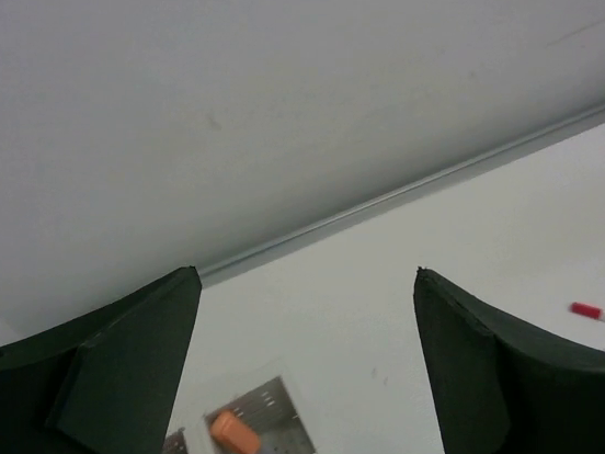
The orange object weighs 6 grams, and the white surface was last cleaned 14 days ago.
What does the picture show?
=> Two dark gripper fingers are over a white surface beside a pale wall, with an orange object in a grey compartment at the bottom and a small red object at the right.
Tell me the distance between the camera and the point at (206, 165). A rough figure will do. Spell it out.
=> fifty-eight centimetres
What is the depth value of the point at (425, 34)? A rough figure will do. Spell it out.
=> fifty-seven centimetres
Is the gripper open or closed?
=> The gripper is open, with a wide gap between its two dark fingers.
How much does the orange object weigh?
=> The orange object weighs 6 grams.
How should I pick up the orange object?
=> Lower the open gripper over it, then close gently on its sides without hitting the walls around it.
What is the distance between the camera and the bin at (200, 444)? A rough figure will do. Spell it out.
=> thirty-six centimetres
